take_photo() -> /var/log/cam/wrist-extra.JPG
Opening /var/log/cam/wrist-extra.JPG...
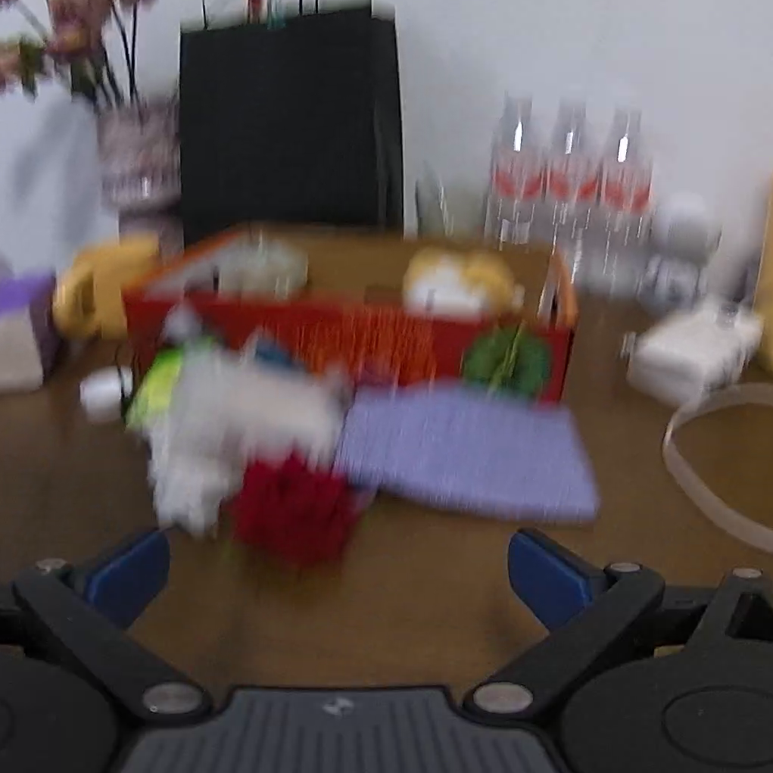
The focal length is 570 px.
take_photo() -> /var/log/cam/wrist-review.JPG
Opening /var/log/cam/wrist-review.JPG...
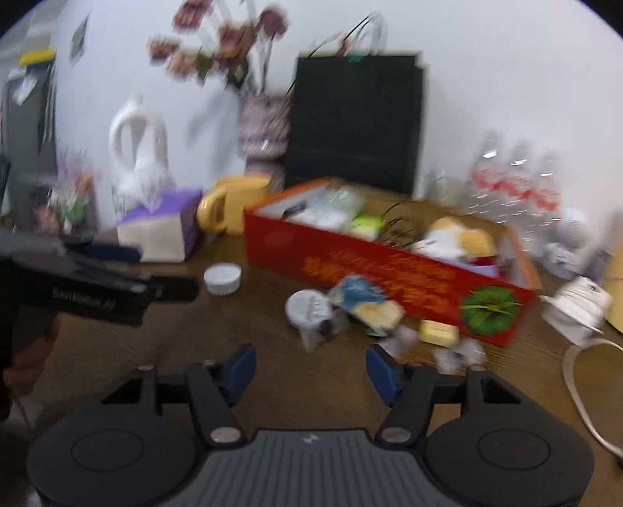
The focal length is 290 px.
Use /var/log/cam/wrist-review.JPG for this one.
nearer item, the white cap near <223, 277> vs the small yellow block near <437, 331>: the small yellow block
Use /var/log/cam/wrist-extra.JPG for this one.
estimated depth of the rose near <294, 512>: 0.24 metres
